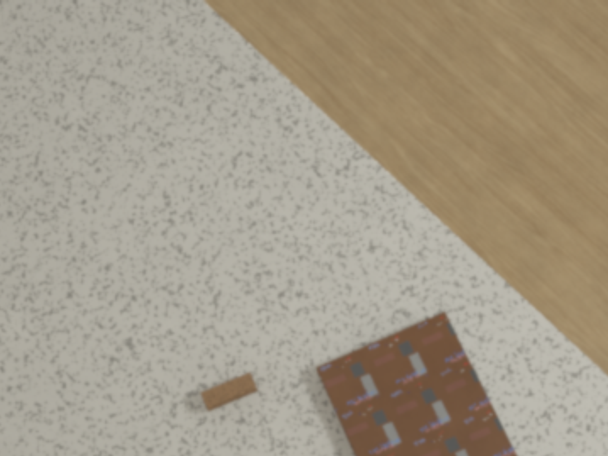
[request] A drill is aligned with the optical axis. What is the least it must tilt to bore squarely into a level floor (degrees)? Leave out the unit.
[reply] 23
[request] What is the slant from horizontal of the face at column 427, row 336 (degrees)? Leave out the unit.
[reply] 0
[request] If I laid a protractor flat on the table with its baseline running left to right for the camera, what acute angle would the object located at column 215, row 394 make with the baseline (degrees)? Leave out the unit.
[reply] 22
